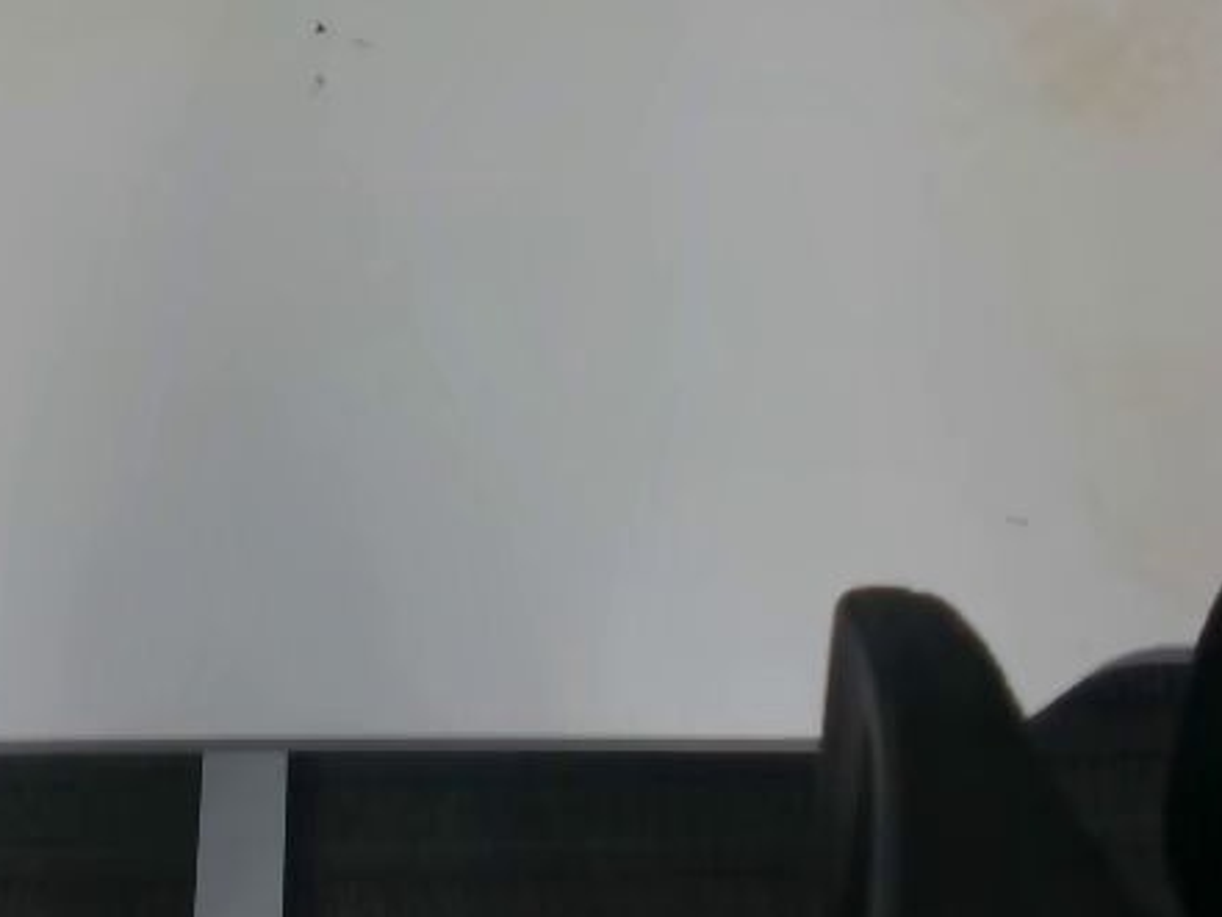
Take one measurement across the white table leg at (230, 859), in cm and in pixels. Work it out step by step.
Real size ≈ 6.9 cm
Endpoints: (199, 859), (285, 861)
Size in pixels = √((285 − 199)² + (861 − 859)²) = 86 px
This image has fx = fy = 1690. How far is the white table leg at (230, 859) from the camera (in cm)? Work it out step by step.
Depth = focal length × real size / size in pixels = 1690 × 6.9 / 86 = 135.6 cm
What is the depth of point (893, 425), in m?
0.50
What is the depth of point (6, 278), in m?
0.53
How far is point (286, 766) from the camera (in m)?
1.40
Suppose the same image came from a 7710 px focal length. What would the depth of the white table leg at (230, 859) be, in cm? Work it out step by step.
Depth = focal length × real size / size in pixels = 7710 × 6.9 / 86 = 618.6 cm
